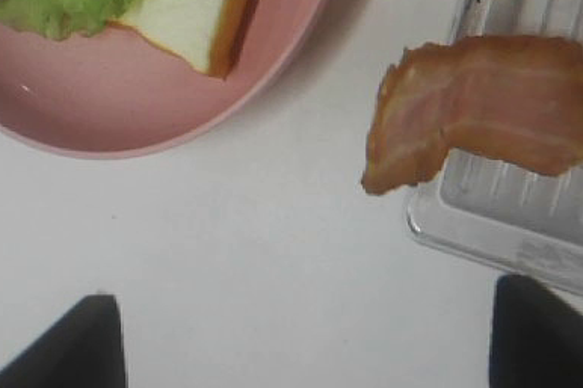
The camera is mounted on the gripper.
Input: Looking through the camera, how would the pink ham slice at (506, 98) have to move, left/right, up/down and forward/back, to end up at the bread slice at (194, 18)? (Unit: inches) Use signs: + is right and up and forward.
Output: (-4.6, 1.3, 0.7)
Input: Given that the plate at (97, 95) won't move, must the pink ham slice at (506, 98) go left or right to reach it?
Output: left
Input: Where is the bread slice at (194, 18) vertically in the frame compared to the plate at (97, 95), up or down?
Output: up
